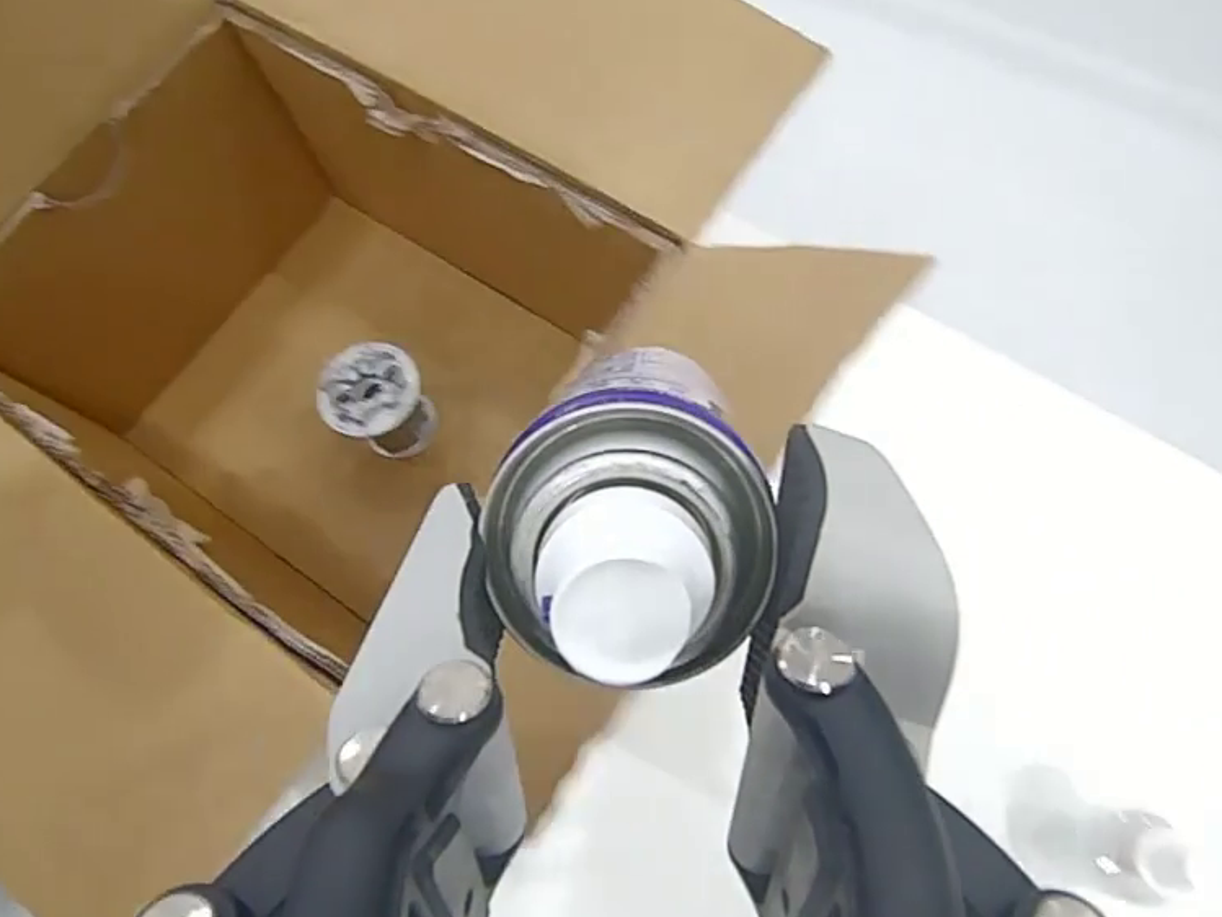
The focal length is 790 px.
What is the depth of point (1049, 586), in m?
0.440
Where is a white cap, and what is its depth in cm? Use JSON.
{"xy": [627, 584], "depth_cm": 8.7}
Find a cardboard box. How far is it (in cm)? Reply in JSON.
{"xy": [69, 537], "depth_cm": 31.3}
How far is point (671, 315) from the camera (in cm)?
32.3
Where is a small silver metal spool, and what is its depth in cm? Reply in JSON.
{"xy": [366, 394], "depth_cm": 44.2}
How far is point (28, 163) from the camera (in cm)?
37.8
